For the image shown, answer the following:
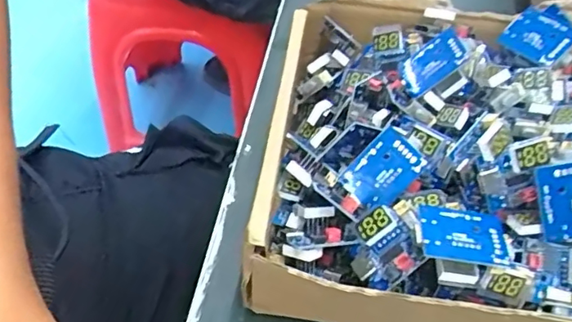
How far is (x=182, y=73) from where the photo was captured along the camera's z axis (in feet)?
5.129

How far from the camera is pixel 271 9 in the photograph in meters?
0.814

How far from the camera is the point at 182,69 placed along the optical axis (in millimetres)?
1560

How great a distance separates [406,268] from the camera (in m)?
0.183

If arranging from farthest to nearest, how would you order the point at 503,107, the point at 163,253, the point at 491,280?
the point at 163,253
the point at 503,107
the point at 491,280

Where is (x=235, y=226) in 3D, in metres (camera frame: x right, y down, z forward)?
(-0.023, 0.030, 0.253)

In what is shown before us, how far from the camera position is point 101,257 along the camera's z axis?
46.3 cm

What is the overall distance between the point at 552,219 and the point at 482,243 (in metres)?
0.037

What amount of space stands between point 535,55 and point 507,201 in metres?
0.077

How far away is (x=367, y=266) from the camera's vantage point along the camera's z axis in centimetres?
19.1

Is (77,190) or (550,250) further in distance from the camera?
(77,190)

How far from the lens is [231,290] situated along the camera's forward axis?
0.772 feet

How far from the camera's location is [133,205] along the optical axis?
1.612 ft

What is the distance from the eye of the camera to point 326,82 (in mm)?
250

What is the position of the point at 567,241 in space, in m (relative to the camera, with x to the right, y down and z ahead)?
(0.100, 0.029, 0.196)

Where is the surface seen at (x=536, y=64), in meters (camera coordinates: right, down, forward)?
(0.106, -0.041, 0.234)

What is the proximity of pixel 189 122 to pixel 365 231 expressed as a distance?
425 millimetres

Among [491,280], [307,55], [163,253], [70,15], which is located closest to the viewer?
[491,280]

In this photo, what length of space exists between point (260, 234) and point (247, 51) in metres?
0.749

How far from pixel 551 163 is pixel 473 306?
57 mm

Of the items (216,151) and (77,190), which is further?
(216,151)

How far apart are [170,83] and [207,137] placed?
1027mm
